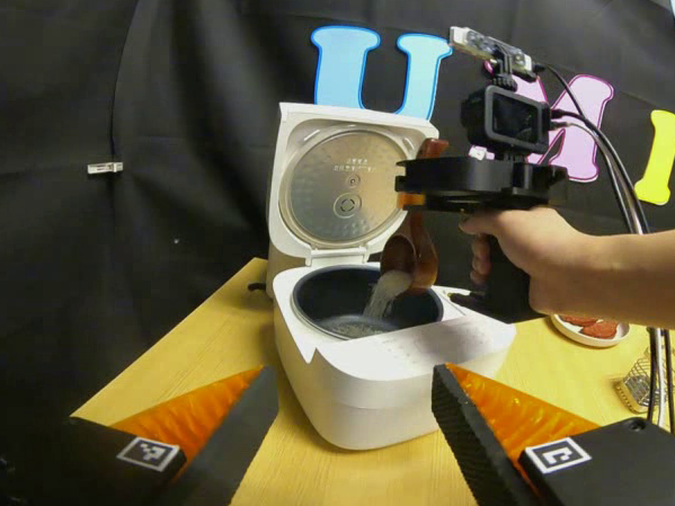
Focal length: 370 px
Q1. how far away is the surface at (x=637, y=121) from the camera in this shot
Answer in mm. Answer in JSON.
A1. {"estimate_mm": 606}

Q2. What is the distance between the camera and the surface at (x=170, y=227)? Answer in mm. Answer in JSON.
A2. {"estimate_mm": 917}

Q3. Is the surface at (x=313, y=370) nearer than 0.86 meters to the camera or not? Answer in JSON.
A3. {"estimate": true}

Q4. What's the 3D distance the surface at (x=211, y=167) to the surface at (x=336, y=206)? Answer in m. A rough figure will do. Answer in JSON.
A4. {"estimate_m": 0.48}

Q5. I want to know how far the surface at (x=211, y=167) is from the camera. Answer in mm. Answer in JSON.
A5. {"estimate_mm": 853}

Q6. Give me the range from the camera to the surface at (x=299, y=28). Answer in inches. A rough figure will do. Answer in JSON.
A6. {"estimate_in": 27}

